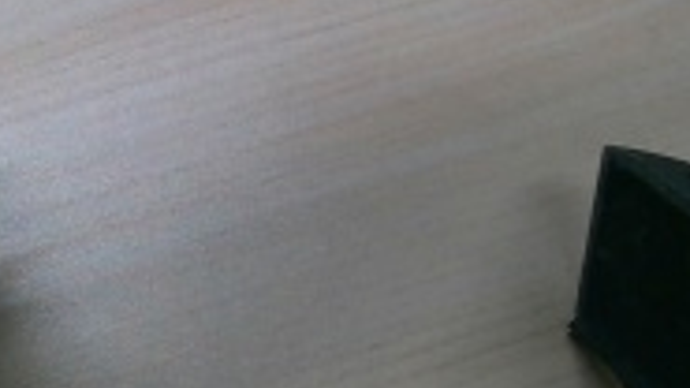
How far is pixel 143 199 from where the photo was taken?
0.371 ft

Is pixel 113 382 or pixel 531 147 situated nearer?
pixel 113 382

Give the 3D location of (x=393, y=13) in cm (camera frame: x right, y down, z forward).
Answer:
(0.7, -2.9, 13.3)

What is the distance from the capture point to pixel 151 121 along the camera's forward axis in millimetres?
118

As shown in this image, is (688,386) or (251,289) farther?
(251,289)

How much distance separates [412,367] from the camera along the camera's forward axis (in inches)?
4.32

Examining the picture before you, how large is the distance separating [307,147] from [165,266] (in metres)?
0.028

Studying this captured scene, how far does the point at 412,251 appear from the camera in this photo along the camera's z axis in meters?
0.116

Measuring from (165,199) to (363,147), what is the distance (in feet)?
0.099

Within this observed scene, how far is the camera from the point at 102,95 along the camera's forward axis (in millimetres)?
119

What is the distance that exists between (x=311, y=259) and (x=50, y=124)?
1.71 inches

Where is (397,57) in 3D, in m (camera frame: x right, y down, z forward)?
(0.008, -0.021, 0.129)

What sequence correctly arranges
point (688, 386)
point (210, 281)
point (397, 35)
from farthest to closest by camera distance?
point (397, 35) > point (210, 281) > point (688, 386)

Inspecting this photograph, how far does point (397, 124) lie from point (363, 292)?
2.7 cm

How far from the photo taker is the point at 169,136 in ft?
0.386

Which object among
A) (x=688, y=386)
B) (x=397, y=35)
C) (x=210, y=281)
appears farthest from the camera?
(x=397, y=35)

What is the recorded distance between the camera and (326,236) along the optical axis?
0.378ft

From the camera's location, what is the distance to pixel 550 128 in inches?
5.03

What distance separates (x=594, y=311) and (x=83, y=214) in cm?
6.7

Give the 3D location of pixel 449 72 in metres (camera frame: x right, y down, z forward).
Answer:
(0.016, -0.019, 0.129)

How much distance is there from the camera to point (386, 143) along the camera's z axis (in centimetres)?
12.2

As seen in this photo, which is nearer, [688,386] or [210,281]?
[688,386]
